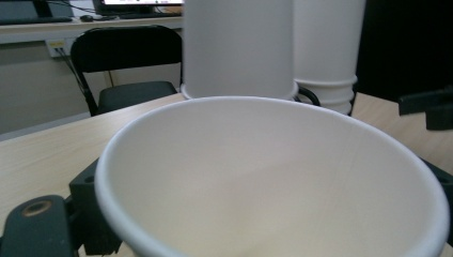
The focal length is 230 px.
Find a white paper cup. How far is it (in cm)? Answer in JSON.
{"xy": [256, 177], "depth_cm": 10.4}
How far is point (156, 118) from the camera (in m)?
0.084
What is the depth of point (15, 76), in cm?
118.0
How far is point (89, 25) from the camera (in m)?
1.259
